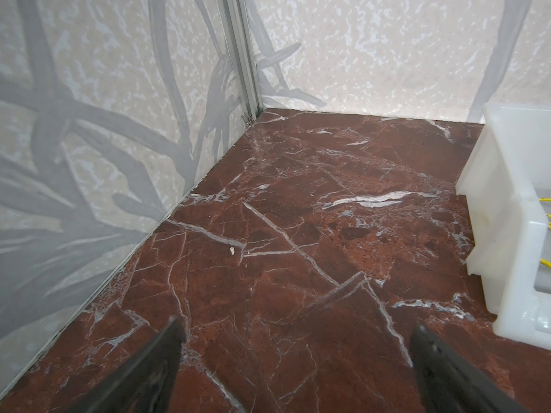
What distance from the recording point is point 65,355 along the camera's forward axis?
19.4 cm

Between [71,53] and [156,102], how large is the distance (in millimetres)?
91

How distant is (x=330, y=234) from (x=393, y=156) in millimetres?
150

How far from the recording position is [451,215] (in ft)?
0.707

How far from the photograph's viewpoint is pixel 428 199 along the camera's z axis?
0.767 ft

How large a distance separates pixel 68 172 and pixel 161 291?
0.492 ft

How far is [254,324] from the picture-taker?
183mm

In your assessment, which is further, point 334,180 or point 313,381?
point 334,180

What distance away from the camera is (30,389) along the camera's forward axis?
18.2 cm

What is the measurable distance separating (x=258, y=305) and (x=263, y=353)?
0.111 feet

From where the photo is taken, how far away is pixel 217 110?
42.0 cm

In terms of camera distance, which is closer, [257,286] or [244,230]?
[257,286]

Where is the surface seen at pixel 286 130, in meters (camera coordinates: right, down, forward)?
(0.020, -0.117, 0.379)

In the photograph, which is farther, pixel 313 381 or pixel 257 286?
pixel 257 286

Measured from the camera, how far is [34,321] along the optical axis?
0.806 feet

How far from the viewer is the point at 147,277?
0.755 feet

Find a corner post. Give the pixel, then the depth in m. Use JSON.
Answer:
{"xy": [245, 60], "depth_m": 0.419}

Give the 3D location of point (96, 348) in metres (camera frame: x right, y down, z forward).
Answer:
(-0.137, 0.103, 0.193)
